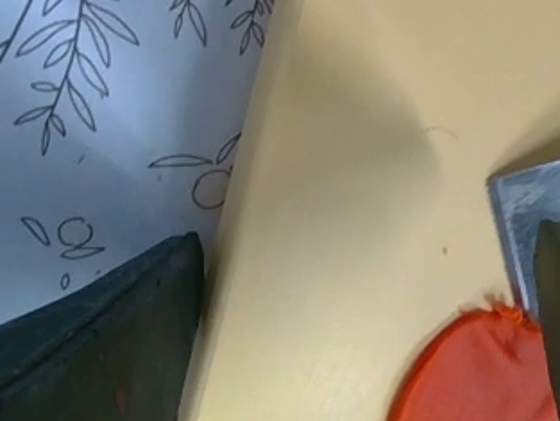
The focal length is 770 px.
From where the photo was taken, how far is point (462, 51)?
0.161 meters

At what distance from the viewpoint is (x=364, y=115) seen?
157 mm

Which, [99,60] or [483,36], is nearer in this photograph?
[99,60]

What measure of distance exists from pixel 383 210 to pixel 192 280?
0.047 metres

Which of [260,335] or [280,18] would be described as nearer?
[280,18]

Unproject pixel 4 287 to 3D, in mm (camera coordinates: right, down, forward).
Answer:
(-48, 13, 145)

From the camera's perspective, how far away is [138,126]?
0.467ft

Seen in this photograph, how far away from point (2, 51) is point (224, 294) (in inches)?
2.46

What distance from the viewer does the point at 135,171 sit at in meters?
0.146

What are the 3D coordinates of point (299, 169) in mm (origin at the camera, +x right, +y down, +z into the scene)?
(4, -8, 156)

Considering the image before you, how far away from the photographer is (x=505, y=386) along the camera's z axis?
8.15 inches

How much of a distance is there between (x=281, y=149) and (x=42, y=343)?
7.2 centimetres

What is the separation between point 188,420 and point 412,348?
0.056 metres

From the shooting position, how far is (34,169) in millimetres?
138

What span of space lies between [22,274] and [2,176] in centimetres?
1.9

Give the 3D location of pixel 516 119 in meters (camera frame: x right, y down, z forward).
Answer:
(0.056, -0.021, 0.175)

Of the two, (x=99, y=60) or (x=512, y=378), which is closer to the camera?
(x=99, y=60)

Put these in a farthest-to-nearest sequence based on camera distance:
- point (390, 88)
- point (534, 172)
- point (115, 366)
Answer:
1. point (534, 172)
2. point (390, 88)
3. point (115, 366)

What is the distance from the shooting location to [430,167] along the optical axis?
0.170 meters

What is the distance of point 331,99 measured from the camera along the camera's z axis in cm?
15.2

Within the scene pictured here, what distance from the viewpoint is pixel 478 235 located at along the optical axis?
0.185 metres

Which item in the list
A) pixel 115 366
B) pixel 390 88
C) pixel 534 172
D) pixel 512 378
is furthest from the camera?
pixel 512 378
